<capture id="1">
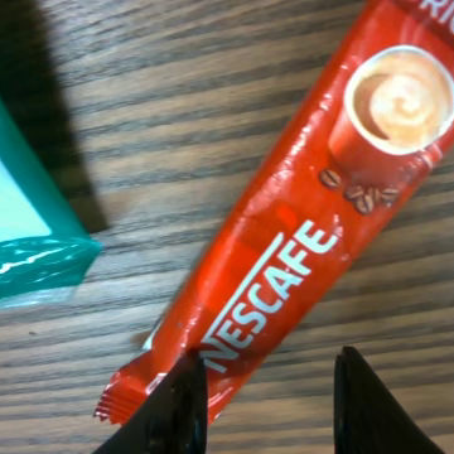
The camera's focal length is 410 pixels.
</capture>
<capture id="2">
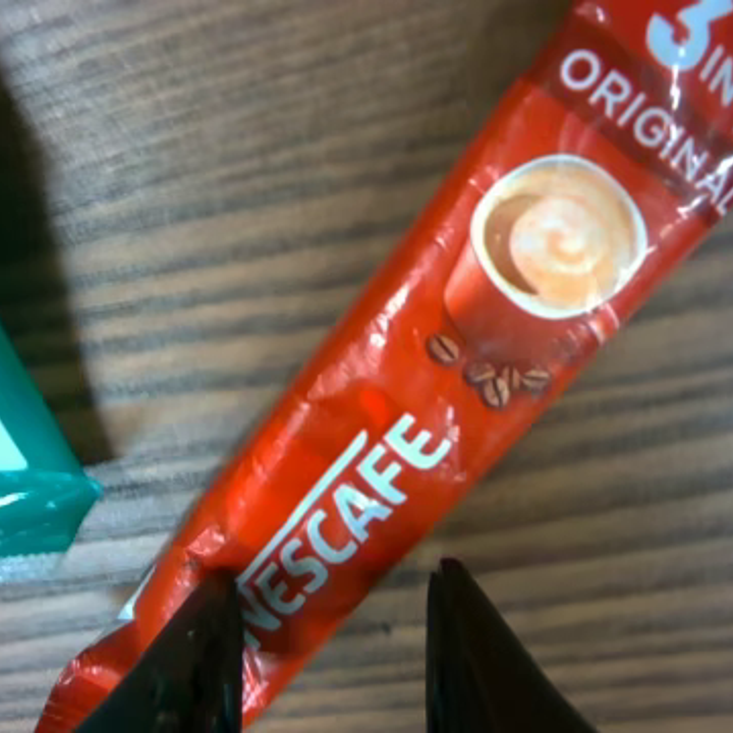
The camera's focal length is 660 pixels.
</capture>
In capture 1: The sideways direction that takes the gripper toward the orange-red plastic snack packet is right.
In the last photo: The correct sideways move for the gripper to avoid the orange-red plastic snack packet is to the left.
